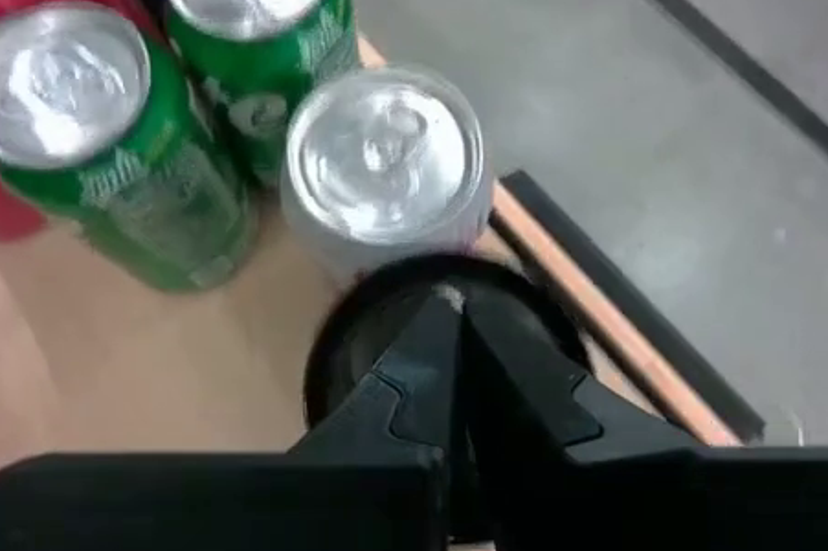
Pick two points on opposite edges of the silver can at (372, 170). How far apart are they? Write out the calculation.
Real size ≈ 5.7 cm
Opposite edges: (283, 195), (481, 141)
Apparent size = √((481 - 283)² + (195 - 141)²) = 205 px
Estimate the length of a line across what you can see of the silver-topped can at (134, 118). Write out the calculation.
Real size ≈ 5.8 cm
Opposite edges: (65, 217), (175, 61)
Apparent size = √((175 - 65)² + (217 - 61)²) = 191 px
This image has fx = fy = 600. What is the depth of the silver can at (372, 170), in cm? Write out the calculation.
Depth = focal length × real size / apparent size = 600 × 5.7 / 205 = 16.7 cm
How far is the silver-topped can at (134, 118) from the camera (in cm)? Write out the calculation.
Depth = focal length × real size / apparent size = 600 × 5.8 / 191 = 18.2 cm
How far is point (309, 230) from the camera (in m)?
0.166
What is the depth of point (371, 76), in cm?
17.5
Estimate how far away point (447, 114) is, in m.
0.171
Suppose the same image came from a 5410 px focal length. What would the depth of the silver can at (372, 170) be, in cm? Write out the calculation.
Depth = focal length × real size / apparent size = 5410 × 5.7 / 205 = 150.4 cm
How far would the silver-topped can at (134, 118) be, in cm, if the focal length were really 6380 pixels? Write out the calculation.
Depth = focal length × real size / apparent size = 6380 × 5.8 / 191 = 193.7 cm
